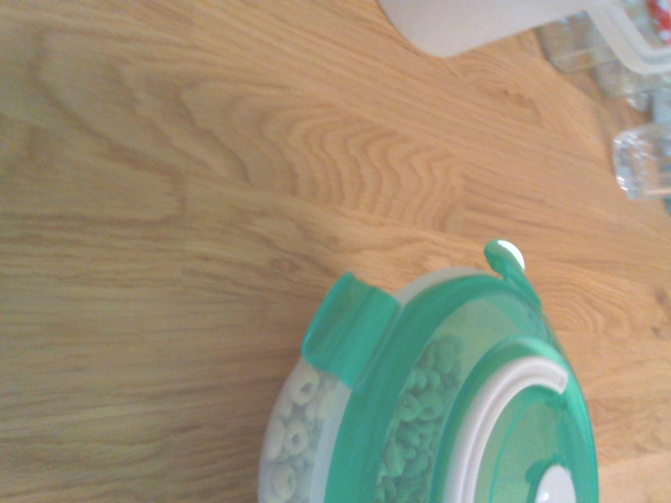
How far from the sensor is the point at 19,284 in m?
0.216

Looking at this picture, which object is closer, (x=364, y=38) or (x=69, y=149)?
(x=69, y=149)

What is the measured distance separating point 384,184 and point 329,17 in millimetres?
93

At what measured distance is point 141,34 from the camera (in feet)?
0.842

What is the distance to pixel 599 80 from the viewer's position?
57.0cm

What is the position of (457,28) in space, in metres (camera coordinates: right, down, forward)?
(0.067, -0.121, 0.356)

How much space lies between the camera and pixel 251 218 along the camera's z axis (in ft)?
0.941

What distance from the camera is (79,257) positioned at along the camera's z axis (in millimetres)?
231

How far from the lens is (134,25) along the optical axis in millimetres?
255

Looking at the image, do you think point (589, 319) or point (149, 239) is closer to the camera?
point (149, 239)

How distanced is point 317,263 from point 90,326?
0.378ft

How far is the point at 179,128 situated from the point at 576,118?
15.21 inches

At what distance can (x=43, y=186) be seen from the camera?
0.225 meters

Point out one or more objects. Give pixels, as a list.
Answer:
- container (298, 418)
- lid (476, 393)

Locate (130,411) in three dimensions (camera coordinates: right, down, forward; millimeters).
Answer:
(-77, 62, 239)

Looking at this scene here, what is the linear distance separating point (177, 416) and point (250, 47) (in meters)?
0.167

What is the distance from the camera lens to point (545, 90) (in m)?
0.503

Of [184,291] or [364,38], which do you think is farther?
[364,38]
